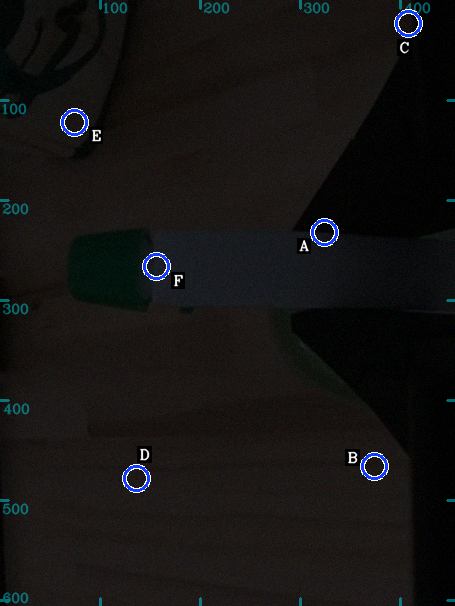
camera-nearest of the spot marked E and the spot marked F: the spot marked F
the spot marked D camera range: 41.3 cm
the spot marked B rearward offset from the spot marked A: 24.0 cm
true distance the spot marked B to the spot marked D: 19.9 cm
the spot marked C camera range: 34.6 cm
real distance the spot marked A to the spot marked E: 39.1 cm
